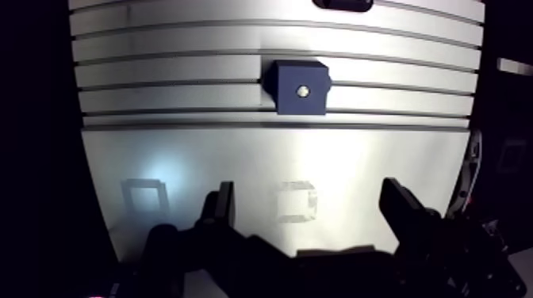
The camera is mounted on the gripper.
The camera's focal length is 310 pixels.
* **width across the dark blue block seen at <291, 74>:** 8.0 centimeters
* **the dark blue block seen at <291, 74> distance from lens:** 42.9 centimeters
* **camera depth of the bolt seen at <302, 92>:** 44.1 centimeters
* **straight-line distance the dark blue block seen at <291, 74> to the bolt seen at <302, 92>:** 3.2 centimeters
